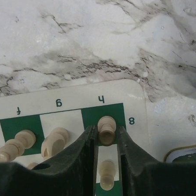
**Question:** Do you know how far the fingertips are from the pale pawn @ [106, 172]? Roughly is fine.
**Answer:** 4 cm

